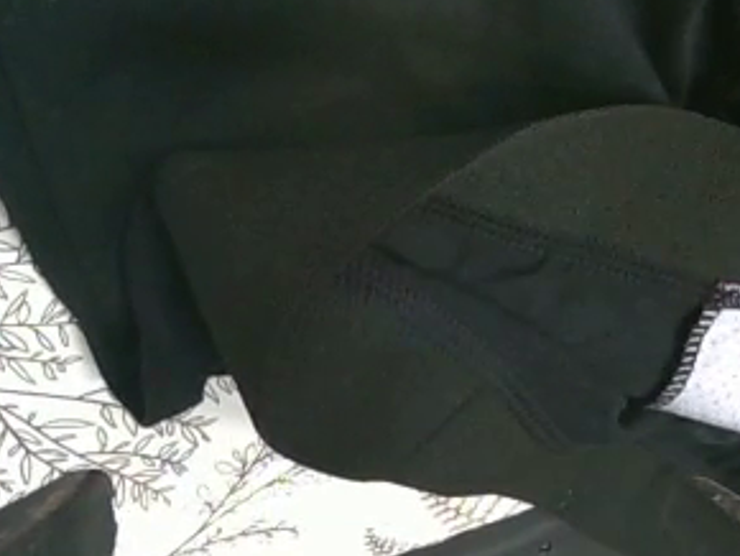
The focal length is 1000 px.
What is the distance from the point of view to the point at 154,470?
0.202 metres

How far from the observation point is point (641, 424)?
21.5 cm

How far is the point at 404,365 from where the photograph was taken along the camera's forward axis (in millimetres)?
172

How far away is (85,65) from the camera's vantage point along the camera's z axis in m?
0.143

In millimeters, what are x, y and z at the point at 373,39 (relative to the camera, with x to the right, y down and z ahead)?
(1, -35, 152)

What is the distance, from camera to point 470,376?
0.605 ft

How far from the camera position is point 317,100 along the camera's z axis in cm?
15.5

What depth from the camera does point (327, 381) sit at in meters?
0.157

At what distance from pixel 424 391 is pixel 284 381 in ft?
0.122

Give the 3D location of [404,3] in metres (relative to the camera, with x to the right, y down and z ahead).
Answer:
(0.005, -0.039, 0.149)

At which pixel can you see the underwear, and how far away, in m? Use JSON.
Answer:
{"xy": [368, 62], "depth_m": 0.154}

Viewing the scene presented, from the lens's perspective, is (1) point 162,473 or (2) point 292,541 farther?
(2) point 292,541

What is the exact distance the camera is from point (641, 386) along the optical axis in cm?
20.7

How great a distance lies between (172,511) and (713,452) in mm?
130

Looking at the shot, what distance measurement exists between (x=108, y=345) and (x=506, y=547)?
15.1cm

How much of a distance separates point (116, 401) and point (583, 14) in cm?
10.7

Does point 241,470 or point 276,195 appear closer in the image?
point 276,195

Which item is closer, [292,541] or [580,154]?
[580,154]
